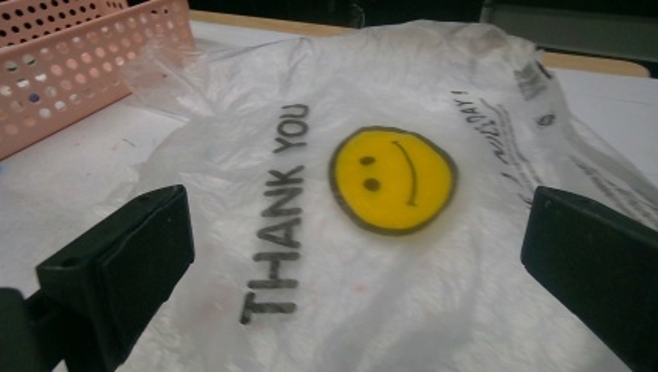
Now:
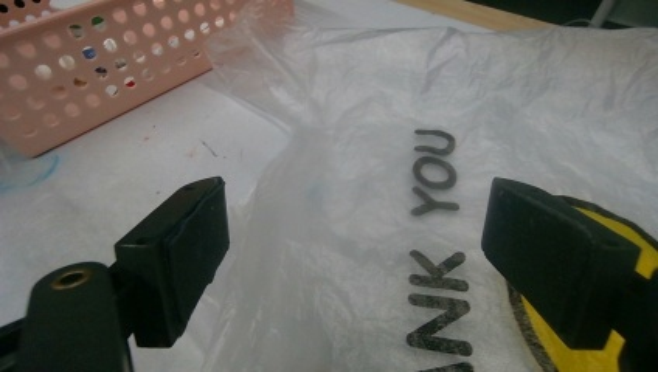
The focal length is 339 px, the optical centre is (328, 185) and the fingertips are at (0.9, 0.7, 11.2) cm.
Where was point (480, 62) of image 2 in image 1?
[322, 56]
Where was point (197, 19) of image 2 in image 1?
[112, 54]
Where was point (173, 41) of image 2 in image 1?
[93, 71]
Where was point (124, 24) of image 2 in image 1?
[51, 59]
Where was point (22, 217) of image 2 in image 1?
out of view
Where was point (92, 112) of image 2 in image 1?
[29, 130]
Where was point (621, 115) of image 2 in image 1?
[415, 75]
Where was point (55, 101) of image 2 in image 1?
out of view
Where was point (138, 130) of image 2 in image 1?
[70, 140]
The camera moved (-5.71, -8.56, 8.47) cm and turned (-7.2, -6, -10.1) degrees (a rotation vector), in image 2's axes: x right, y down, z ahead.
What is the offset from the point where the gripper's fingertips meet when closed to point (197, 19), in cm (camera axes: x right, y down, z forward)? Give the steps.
In image 1: (112, 54)
Lens distortion: small
With the camera's turn undone = (112, 54) rotated by (7.2, 6, 10.1) degrees = (177, -22)
Parallax in y = -22 − 19 = -41 px
Pixels from centre = -22 − 185 = -207 px
Depth = (focal length × move down − pixels from centre × move ahead) ÷ parallax = (339 × (-8.56) − (-207) × 8.47) ÷ (-41) = (-2901.84 − (-1753.29)) ÷ (-41) = -1148.55 ÷ (-41) = 28.0 cm
Right of the camera ≈ -10.9 cm
Down from the camera ≈ -13.9 cm
From the fingertips = (right, down, depth) − fingertips = (-10.9, -13.9, 28.0) − (0.9, 0.7, 11.2) = (-11.8, -14.6, 16.8) cm
Is that point where the fingertips would close? no
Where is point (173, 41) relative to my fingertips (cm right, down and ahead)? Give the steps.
In image 1: (93, 71)
Lens distortion: small
With the camera's turn undone = (93, 71) rotated by (7.2, 6, 10.1) degrees = (157, -7)
Parallax in y = -7 − 41 = -48 px
Pixels from centre = -7 − 185 = -192 px
Depth = (focal length × move down − pixels from centre × move ahead) ÷ parallax = (339 × (-8.56) − (-192) × 8.47) ÷ (-48) = (-2901.84 − (-1626.24)) ÷ (-48) = -1275.6 ÷ (-48) = 26.6 cm
Right of the camera ≈ -12.3 cm
Down from the camera ≈ -11.5 cm
From the fingertips = (right, down, depth) − fingertips = (-12.3, -11.5, 26.6) − (0.9, 0.7, 11.2) = (-13.2, -12.2, 15.4) cm
Is that point where the fingertips would close? no
